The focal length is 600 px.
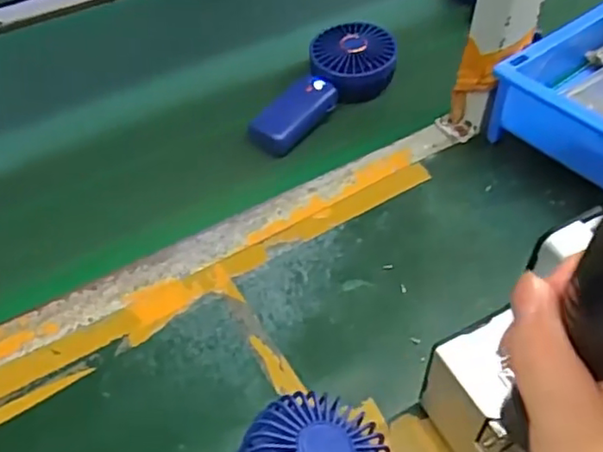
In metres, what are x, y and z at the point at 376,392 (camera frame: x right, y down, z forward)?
(0.051, 0.112, 0.406)

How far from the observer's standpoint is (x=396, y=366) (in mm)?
416

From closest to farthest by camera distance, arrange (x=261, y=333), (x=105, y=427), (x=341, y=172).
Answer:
(x=105, y=427)
(x=261, y=333)
(x=341, y=172)

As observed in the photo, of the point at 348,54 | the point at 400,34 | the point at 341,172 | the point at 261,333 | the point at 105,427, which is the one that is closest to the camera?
the point at 105,427

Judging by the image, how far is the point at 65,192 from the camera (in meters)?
0.534

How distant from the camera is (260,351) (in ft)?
1.397

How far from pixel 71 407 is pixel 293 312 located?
0.165m

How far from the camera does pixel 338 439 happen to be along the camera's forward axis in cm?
33.5

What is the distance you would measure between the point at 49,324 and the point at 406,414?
0.264 m

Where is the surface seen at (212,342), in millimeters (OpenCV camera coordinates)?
(-64, 84, 431)

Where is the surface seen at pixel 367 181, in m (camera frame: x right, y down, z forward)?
(0.058, -0.039, 0.525)

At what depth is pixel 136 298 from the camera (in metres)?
0.457

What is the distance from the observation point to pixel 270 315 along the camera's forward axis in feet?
1.459

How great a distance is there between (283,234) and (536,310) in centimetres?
30.7

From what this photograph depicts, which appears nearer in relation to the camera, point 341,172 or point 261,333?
point 261,333

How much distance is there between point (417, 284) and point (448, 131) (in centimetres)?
18.0

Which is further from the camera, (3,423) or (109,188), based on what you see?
(109,188)

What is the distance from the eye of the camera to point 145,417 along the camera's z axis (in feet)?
1.289

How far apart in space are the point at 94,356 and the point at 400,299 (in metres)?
0.225

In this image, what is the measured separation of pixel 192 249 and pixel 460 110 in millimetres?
279

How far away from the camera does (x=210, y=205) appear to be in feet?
1.883

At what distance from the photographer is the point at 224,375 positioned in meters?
0.416
